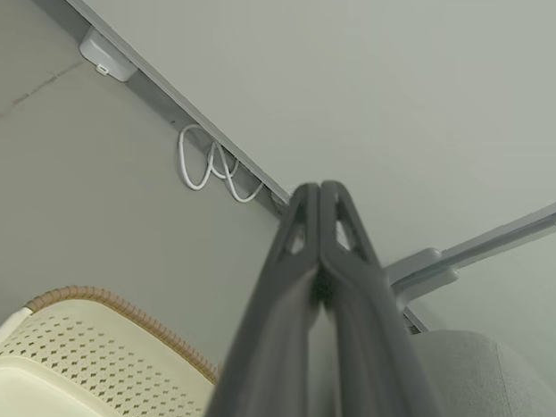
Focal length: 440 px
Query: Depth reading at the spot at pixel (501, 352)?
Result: 25.9 inches
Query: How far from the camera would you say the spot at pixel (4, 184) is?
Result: 22.6 inches
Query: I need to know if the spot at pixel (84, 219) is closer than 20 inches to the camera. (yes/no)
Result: no
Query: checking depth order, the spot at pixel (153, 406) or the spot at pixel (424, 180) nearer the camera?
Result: the spot at pixel (153, 406)
